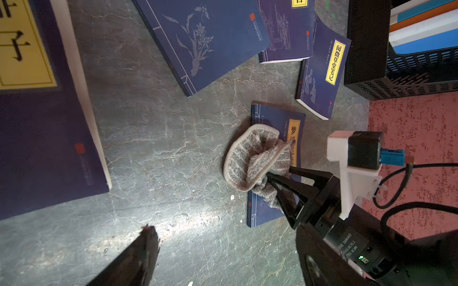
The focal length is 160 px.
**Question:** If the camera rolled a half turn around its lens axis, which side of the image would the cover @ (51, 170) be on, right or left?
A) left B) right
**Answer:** B

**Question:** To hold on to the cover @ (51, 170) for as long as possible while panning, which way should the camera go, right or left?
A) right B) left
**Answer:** B

